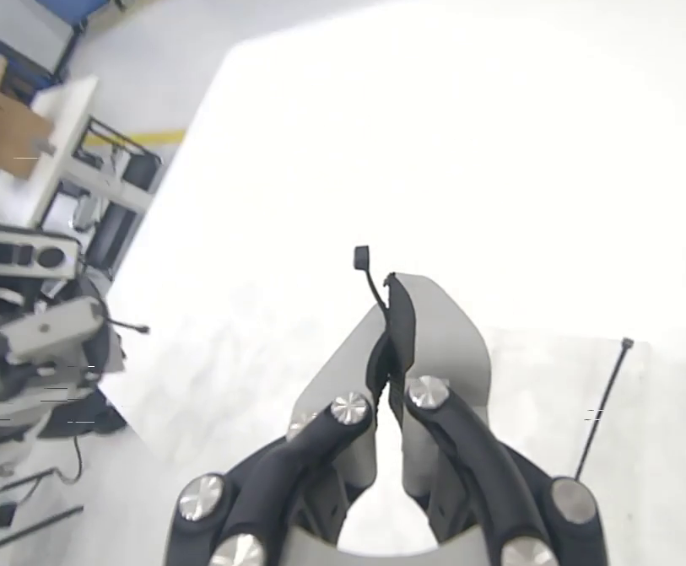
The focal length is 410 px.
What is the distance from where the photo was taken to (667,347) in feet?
0.603

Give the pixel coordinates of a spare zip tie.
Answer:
[602, 408]

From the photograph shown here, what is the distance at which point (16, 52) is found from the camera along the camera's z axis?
13.489ft

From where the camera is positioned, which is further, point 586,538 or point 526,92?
point 526,92

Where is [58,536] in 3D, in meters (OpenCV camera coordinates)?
(-1.372, 1.254, 1.975)

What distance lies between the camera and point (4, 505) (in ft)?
7.392

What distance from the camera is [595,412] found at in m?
0.196

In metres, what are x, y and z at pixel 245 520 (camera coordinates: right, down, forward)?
(-0.015, 0.039, 0.062)

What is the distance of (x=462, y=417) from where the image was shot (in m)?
0.073

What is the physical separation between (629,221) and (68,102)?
180.6 cm

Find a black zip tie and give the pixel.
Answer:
(363, 257)

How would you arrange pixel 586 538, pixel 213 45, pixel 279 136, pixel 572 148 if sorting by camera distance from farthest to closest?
pixel 213 45, pixel 279 136, pixel 572 148, pixel 586 538

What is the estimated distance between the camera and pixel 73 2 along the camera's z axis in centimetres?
398.9

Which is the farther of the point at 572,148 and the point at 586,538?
the point at 572,148

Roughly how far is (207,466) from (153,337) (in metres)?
0.219

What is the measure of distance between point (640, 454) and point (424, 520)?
13.7 cm

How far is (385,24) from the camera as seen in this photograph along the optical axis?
1.461 ft

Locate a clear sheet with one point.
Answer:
(553, 363)

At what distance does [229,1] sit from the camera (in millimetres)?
2452

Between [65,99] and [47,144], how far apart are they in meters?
0.224
